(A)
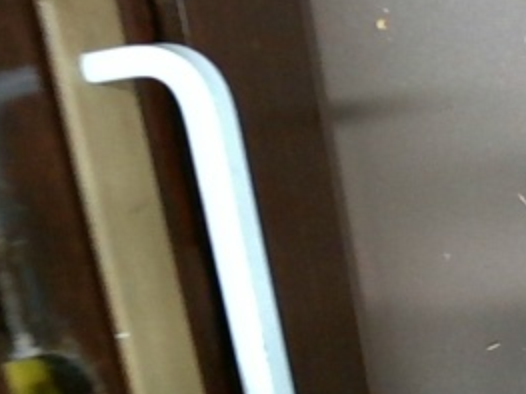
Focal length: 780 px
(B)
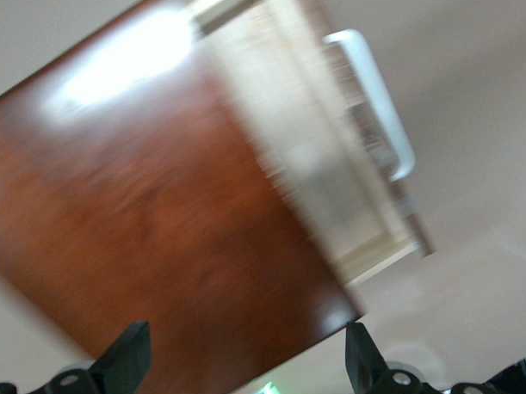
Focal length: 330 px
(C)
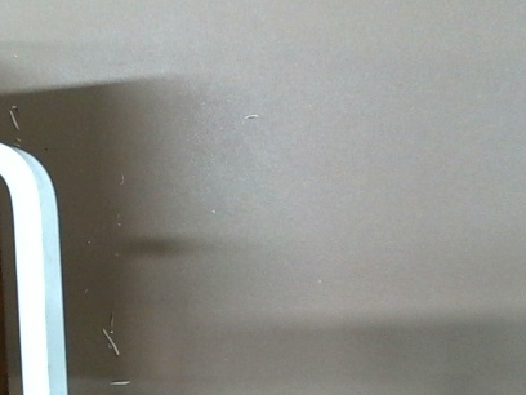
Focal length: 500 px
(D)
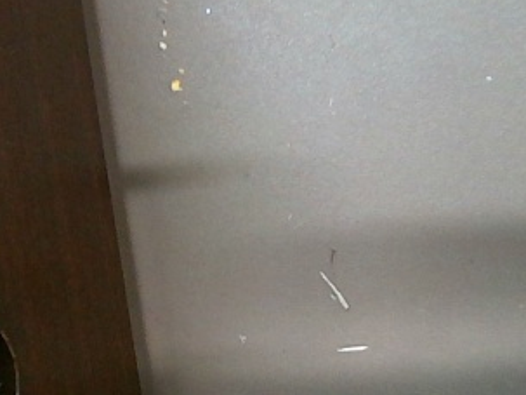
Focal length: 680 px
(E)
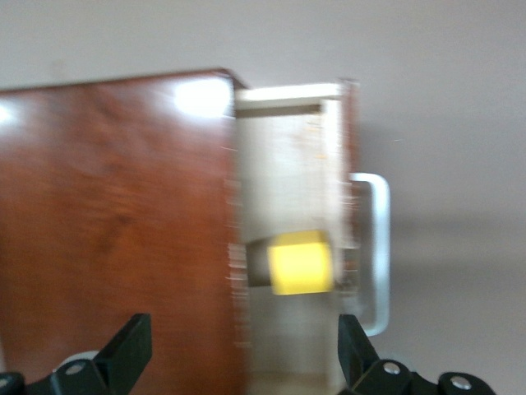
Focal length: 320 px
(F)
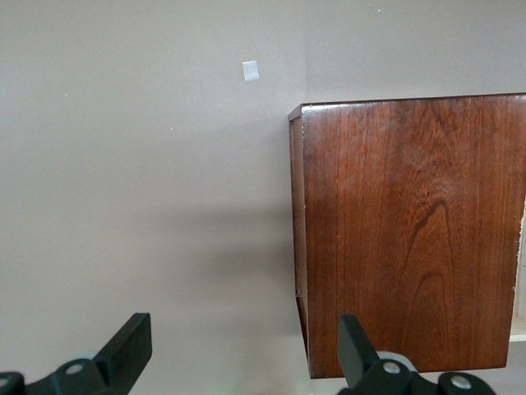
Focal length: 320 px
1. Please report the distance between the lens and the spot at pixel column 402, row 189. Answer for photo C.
about 267 mm
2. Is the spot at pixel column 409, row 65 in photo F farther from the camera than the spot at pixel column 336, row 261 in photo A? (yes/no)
yes
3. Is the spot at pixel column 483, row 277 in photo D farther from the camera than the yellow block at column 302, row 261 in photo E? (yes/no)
no
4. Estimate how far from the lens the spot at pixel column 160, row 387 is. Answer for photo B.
about 341 mm
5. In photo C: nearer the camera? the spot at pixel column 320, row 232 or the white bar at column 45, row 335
the white bar at column 45, row 335
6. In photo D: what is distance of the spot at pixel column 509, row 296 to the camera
about 249 mm
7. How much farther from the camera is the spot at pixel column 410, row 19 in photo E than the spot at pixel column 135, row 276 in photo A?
203 mm
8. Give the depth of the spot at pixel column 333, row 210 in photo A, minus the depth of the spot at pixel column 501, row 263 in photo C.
70 mm
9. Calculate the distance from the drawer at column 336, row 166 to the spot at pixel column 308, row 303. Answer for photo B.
about 244 mm
